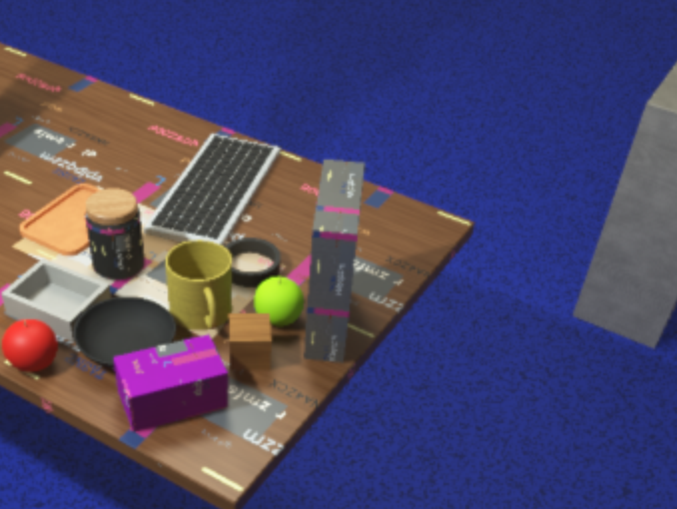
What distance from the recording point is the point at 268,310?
4.099 feet

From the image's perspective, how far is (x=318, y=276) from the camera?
114.8 cm

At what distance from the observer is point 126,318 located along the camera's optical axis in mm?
1262

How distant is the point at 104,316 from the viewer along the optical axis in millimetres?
1252

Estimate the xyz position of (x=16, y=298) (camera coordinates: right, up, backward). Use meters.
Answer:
(-0.449, -0.061, -1.237)

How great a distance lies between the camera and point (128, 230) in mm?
1291

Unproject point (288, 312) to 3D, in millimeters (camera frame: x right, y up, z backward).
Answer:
(-71, -81, -1252)

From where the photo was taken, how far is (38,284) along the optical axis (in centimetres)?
130.5

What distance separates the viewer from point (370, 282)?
1381 mm

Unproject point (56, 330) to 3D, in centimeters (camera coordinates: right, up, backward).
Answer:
(-39.3, -10.5, -123.2)

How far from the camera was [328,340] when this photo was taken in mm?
1214

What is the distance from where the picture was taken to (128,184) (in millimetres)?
1539
